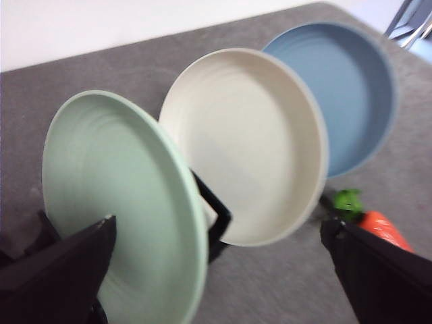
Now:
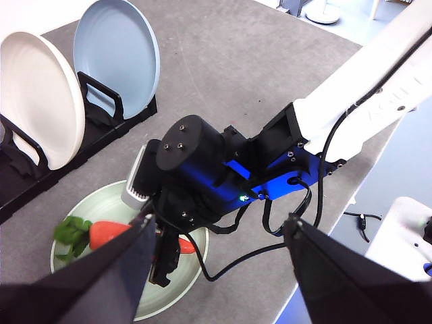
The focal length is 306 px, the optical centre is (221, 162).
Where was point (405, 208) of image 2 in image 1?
out of view
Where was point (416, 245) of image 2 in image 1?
out of view
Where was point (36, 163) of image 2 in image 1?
hidden
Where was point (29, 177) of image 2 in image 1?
hidden
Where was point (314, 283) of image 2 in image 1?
on the gripper
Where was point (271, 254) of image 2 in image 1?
out of view
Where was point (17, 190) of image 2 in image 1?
hidden
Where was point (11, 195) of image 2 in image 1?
hidden
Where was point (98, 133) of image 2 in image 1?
hidden
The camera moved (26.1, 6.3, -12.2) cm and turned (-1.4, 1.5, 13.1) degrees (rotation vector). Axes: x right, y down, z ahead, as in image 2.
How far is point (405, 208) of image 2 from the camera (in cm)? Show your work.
Same point in image 1: out of view, so can't triangulate
Estimated depth ≈ 51.0 cm
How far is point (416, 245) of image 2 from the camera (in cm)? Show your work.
Same point in image 1: out of view, so can't triangulate
Estimated depth ≈ 46.5 cm
